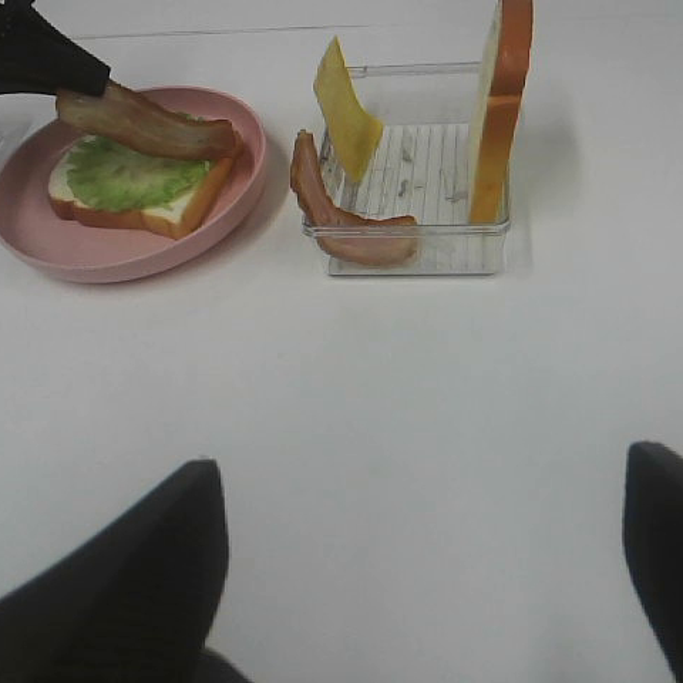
Where's the bacon strip near 121,114 relative to you, gripper frame, all three ways? Give it in cm. No need to be exact.
left 18 cm, then up 3 cm, then forward 39 cm

Work out how far left or right the bread slice near 507,50 is from the claw. Give it in cm. No need to be exact.
right 6 cm

in my own camera frame should I move up or down so I'm pointing straight at the bread slice near 507,50
up

How far must the jaws travel forward to reach the level of the bread slice near 507,50? Give it in cm. No need to be exact.
34 cm

